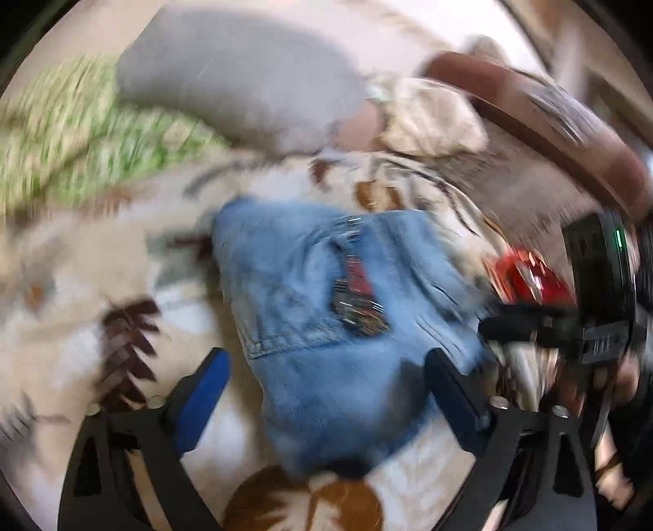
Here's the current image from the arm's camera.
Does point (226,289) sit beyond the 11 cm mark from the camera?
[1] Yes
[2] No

[1] Yes

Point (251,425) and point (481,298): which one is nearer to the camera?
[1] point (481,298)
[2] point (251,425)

[2] point (251,425)

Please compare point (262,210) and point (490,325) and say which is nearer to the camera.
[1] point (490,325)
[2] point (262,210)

[1] point (490,325)

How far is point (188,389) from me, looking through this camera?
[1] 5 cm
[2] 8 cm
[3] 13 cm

[2] 8 cm

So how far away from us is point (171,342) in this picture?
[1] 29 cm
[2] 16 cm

[2] 16 cm

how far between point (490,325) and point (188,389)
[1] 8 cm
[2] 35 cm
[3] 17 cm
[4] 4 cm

[3] 17 cm

